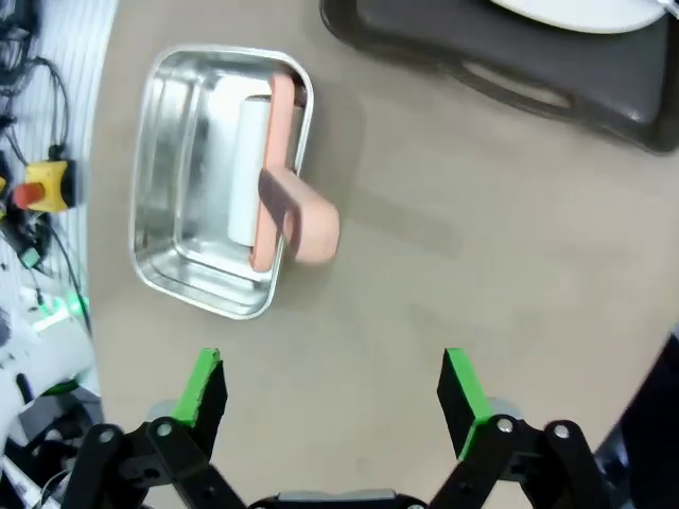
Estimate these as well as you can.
Q1. Is pixel (547, 70) at a shallower depth than pixel (326, 431)? Yes or no?
A1. Yes.

Q2. Depth estimate for pixel (31, 140), please. (in cm)
A2. Around 50.1 centimetres.

Q3. Work out how far pixel (456, 431) is from the camera's viewpoint. (in cm)
A3. Around 11.2 centimetres.

Q4. distance from camera to pixel (399, 155) (cm)?
A4. Around 27.3 centimetres.

Q5. Distance of pixel (31, 250) from the lens (cm)?
A5. Around 51.9 centimetres.

Q6. Along the viewing direction, how far away is pixel (207, 141) (cm)?
A6. Around 29.5 centimetres.

Q7. How far are pixel (31, 250) and pixel (547, 70) from each other (cm)?
A7. Around 76.0 centimetres.

